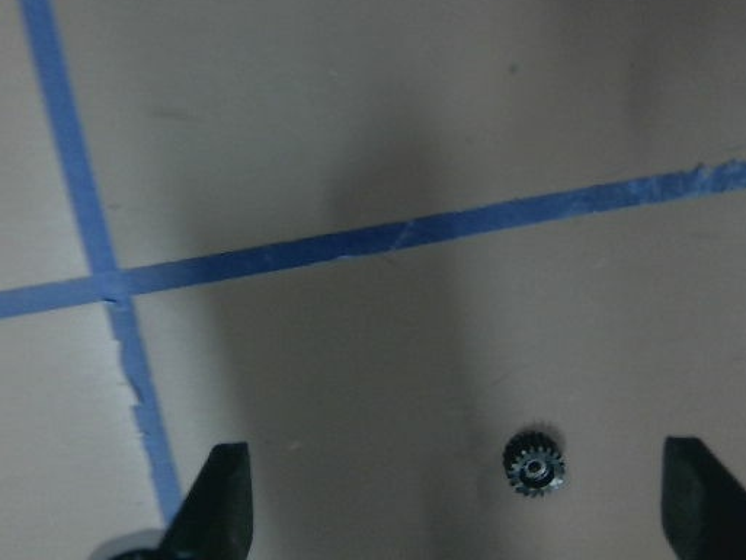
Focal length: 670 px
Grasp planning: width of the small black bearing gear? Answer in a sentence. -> That'd be about 2.2 centimeters.
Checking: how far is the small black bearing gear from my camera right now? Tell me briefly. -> About 25.5 centimeters from the camera.
